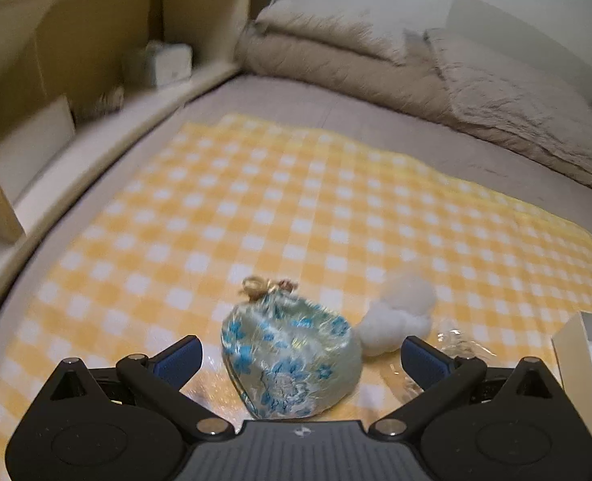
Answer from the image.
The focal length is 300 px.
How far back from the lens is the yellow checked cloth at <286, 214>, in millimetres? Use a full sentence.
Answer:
From the viewpoint of this photo, the yellow checked cloth at <286, 214> is 317 millimetres away.
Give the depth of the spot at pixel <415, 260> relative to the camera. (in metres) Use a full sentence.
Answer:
The spot at pixel <415, 260> appears at a camera distance of 0.304 metres.
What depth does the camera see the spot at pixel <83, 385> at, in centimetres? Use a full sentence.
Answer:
The estimated depth of the spot at pixel <83, 385> from the camera is 6.3 centimetres.
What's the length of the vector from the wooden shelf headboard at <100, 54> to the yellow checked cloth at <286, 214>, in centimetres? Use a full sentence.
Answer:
The straight-line distance between the wooden shelf headboard at <100, 54> and the yellow checked cloth at <286, 214> is 57.6 centimetres.
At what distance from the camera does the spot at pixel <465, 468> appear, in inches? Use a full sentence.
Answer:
In this image, the depth of the spot at pixel <465, 468> is roughly 1.5 inches.
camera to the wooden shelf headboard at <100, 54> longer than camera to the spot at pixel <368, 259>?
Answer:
yes
